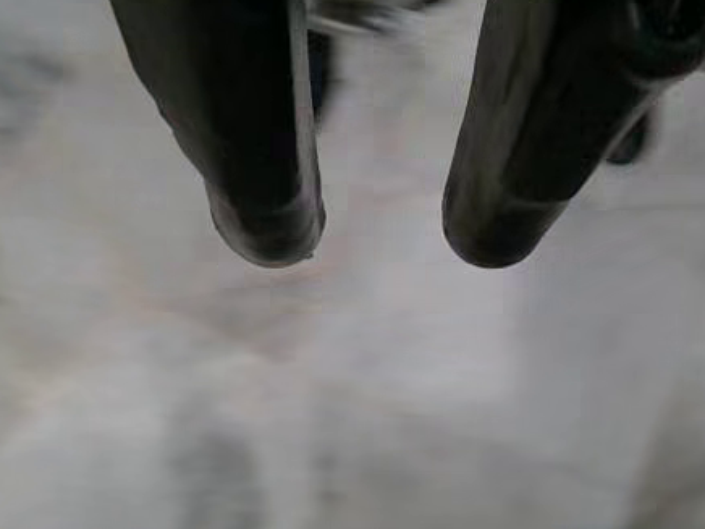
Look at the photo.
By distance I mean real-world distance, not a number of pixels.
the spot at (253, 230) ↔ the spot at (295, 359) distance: 0.569 m
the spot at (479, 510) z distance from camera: 0.730 m
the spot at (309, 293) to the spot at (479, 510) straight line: 0.331 m
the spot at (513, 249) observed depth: 0.092 m
